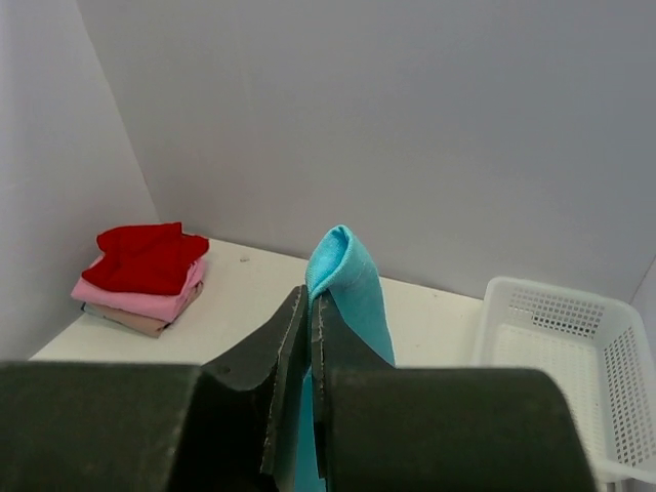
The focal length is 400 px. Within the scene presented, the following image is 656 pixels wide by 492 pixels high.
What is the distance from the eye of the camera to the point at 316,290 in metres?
0.138

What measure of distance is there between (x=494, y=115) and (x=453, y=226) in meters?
0.242

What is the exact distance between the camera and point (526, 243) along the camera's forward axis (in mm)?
799

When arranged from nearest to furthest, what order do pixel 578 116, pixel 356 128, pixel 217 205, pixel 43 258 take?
1. pixel 578 116
2. pixel 356 128
3. pixel 43 258
4. pixel 217 205

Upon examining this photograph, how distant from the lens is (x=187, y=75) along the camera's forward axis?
0.875 m

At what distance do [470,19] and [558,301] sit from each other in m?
0.542

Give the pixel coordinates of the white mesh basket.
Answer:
(574, 349)

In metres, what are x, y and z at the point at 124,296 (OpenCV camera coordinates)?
(-0.448, 0.098, 0.877)

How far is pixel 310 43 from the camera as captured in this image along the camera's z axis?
730 millimetres

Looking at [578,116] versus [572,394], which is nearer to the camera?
[578,116]

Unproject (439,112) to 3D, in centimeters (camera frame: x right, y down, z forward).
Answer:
(19.9, -25.1, 71.6)

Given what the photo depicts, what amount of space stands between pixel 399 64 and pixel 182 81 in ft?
1.611

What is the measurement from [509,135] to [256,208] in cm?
62.1

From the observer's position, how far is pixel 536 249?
31.41 inches

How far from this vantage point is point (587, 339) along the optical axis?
790 mm

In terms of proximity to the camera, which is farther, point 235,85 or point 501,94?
point 235,85

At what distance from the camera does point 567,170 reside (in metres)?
0.687

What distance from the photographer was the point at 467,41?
630mm
